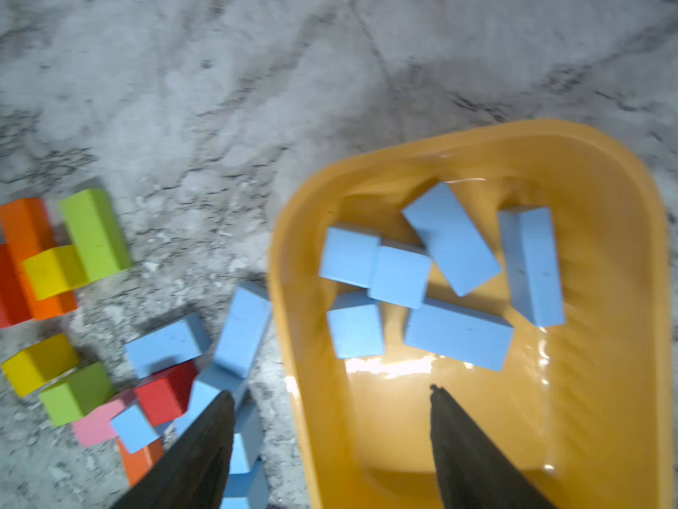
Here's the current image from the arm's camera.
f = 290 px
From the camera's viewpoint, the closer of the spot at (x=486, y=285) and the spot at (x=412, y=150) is the spot at (x=412, y=150).
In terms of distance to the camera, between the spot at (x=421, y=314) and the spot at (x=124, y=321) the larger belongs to the spot at (x=124, y=321).
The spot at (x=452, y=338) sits 17.8 cm from the camera.
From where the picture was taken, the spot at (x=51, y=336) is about 23.6 cm away.
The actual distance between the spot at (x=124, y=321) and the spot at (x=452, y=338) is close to 25.6 cm.
